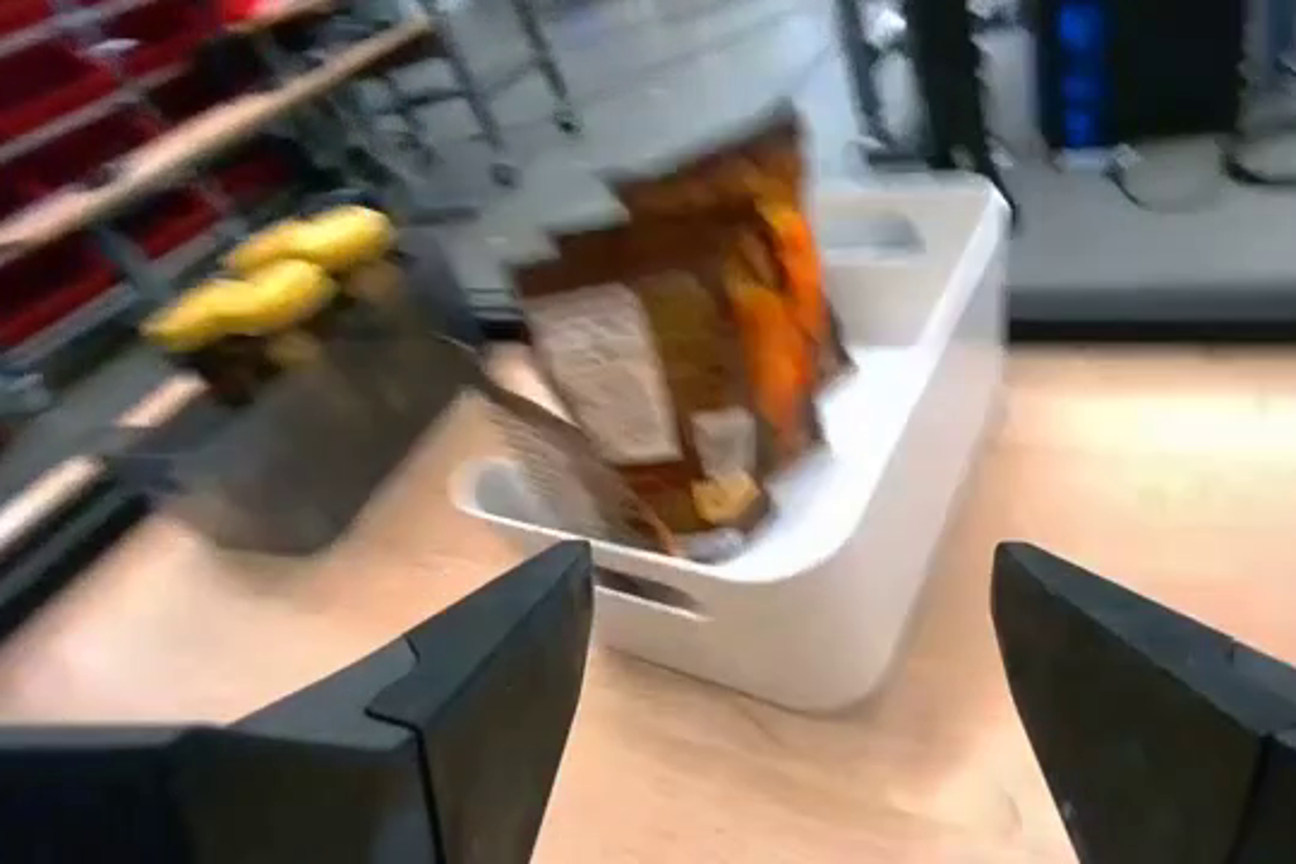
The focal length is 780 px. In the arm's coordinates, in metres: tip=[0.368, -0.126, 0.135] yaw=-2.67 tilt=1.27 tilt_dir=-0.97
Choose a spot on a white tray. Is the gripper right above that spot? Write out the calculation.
White tray: pixel (776, 622)
Going straight down, the gripper lands: below the image
Error right in the image ≈ -0.029 m
Error up in the image ≈ 0.054 m
Image right, in the arm's axes = (cos(yaw), sin(yaw)) = (cos(-2.67), sin(-2.67)) = (-0.891, -0.454)
Image up, in the arm's axes = (-sin(yaw), cos(yaw)) = (0.454, -0.891)
Move = error right × image right + error up × image up = -0.029 × (-0.891, -0.454) + 0.054 × (0.454, -0.891) = (0.050, -0.035) m
New position = tip + move = (0.368, -0.126) + (0.050, -0.035) = (0.418, -0.161) m
Length of the move = √(0.050² + (-0.035)²) = 0.061 m
Lined up (within 0.02 m)? 0.061 ≥ 0.02, so no
